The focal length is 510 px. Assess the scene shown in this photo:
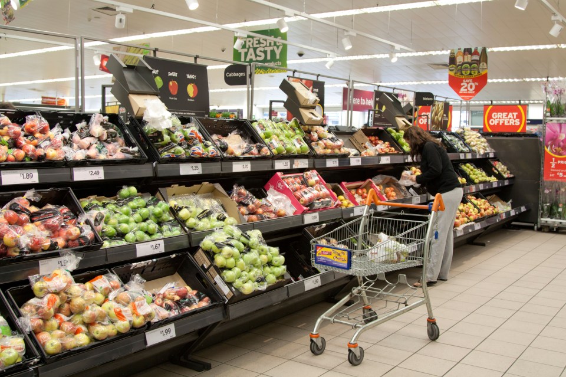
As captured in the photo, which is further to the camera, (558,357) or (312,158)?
(312,158)

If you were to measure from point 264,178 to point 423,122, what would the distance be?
407 inches

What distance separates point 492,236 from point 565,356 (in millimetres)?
5062

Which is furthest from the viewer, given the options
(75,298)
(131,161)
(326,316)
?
(326,316)

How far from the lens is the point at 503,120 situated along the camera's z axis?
42.7 feet

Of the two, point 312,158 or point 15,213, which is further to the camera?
point 312,158

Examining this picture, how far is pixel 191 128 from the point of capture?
3.65 meters

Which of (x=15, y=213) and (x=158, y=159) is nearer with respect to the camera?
(x=15, y=213)

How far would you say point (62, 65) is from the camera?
60.7 feet

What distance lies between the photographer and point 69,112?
3.14 metres

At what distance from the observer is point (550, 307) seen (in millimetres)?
4711

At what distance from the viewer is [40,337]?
2.25 metres

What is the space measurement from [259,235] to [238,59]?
31.2ft

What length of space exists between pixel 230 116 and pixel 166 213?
375 centimetres

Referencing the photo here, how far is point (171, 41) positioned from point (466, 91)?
8.99m

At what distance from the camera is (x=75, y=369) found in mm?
2277

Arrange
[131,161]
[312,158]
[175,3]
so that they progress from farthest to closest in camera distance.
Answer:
[175,3]
[312,158]
[131,161]

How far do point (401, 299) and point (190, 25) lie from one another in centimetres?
1067

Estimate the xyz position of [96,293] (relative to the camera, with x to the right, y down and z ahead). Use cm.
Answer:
(-95, 53, 260)

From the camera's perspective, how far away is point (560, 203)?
8.40m

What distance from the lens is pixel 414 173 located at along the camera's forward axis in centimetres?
631

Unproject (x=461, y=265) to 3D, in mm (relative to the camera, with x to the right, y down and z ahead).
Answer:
(2243, 964, 6418)

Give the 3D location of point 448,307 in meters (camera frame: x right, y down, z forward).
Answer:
(1.52, 1.09, 4.68)
